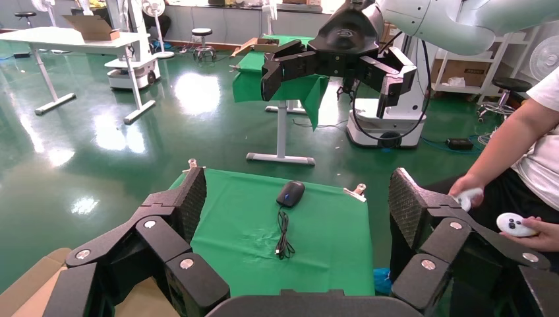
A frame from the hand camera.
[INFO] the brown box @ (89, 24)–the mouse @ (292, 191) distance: 280 centimeters
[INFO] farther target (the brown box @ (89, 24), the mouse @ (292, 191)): The brown box
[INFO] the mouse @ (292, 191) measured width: 6 centimeters
